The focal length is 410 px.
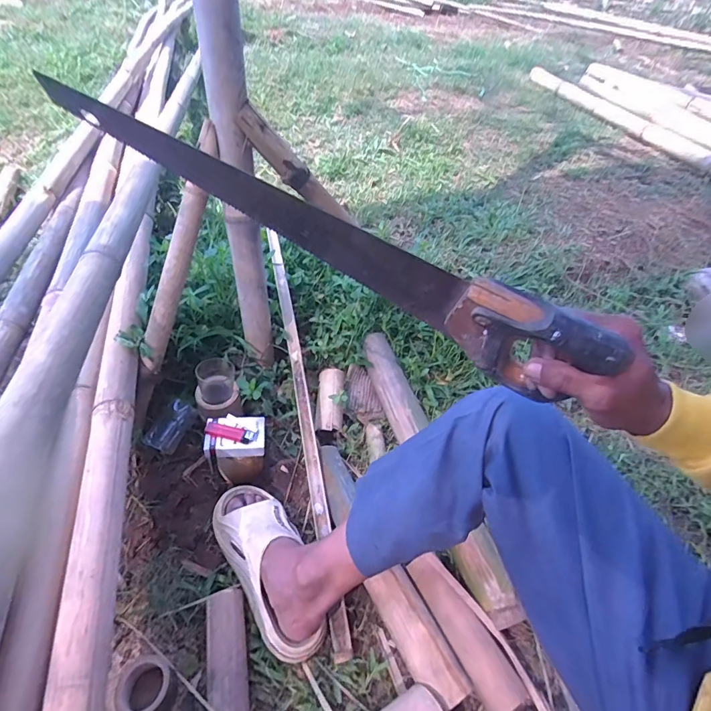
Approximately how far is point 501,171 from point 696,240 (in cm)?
68.2

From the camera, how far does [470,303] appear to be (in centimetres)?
31.1

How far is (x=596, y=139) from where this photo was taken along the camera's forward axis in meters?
1.796

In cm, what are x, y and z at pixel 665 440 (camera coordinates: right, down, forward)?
(24.9, 6.8, 33.2)

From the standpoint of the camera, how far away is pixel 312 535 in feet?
2.308

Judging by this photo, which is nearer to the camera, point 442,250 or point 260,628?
point 260,628

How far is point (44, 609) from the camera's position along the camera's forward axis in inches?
18.08

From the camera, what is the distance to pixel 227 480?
2.529ft

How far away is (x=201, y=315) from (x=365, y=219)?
68.2 cm

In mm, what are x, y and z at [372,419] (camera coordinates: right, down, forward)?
(37, 137, 889)

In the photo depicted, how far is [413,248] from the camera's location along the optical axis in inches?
49.78

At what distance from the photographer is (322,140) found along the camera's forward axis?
167.8cm

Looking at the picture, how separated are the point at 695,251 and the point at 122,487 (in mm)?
1660

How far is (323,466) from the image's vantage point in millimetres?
732

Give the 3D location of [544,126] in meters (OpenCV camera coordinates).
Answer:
(0.854, -1.035, 1.867)

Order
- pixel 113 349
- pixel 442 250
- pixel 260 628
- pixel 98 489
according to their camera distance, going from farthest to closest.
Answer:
pixel 442 250
pixel 113 349
pixel 260 628
pixel 98 489

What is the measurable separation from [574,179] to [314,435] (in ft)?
4.676

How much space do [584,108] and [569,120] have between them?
0.668 feet

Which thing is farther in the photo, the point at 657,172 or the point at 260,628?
the point at 657,172

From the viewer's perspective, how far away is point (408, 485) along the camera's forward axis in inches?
20.81

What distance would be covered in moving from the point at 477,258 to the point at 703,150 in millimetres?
1178

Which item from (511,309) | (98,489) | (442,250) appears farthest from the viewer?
(442,250)

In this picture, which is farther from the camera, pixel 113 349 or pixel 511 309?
pixel 113 349
